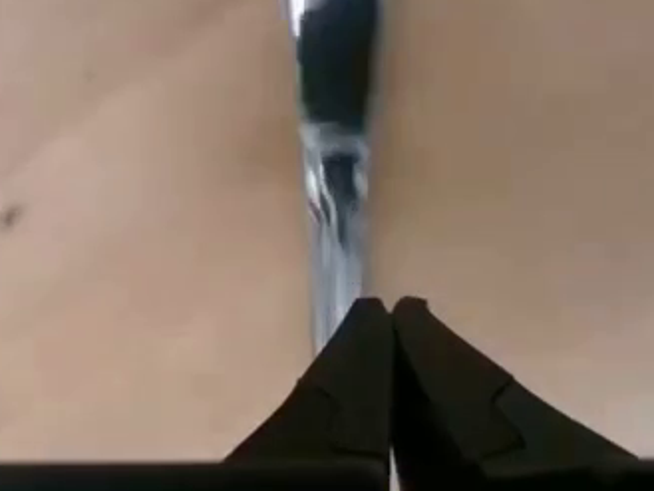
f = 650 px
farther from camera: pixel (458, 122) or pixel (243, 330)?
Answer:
pixel (243, 330)
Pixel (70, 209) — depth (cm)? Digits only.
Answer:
13.1
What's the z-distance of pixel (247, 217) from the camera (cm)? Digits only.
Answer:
12.8
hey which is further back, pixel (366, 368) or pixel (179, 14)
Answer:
pixel (179, 14)
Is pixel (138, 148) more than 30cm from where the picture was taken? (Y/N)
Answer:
N
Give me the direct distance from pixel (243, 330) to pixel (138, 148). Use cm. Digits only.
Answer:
4.5
